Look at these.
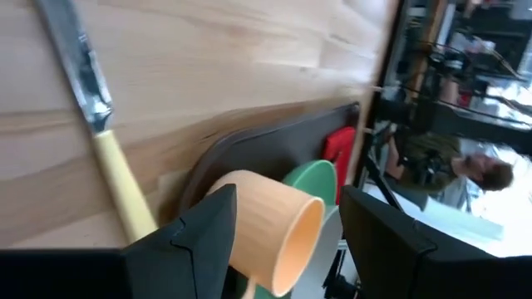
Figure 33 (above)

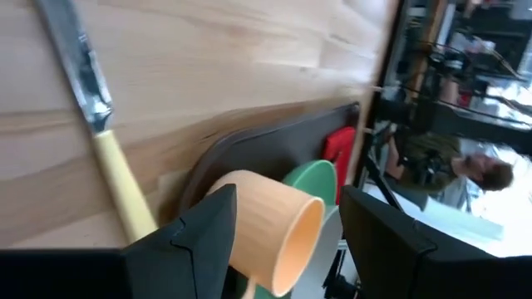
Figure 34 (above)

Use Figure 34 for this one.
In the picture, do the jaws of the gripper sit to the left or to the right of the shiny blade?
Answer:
right
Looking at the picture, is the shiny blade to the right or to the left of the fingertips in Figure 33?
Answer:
left
